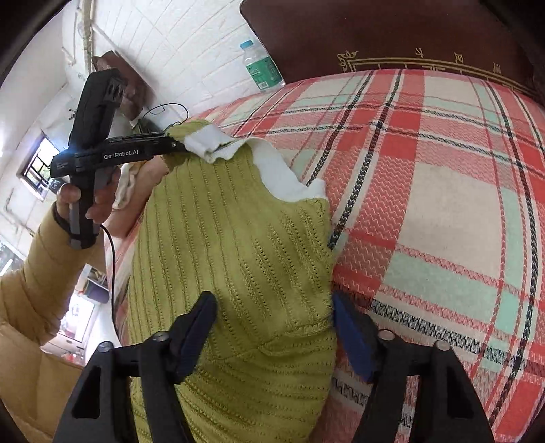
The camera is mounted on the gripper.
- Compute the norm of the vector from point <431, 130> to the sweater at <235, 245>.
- As the crow flies, point <431, 130> to the sweater at <235, 245> is 20.0 cm.
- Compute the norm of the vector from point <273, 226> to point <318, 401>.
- As the crow flies, point <273, 226> to point <318, 401> is 10.5 cm.
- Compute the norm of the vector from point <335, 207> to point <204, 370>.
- As the crow flies, point <335, 207> to point <204, 370> is 13.4 cm.
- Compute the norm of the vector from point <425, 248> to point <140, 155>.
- As the crow flies, point <425, 248> to point <140, 155> is 23.1 cm.
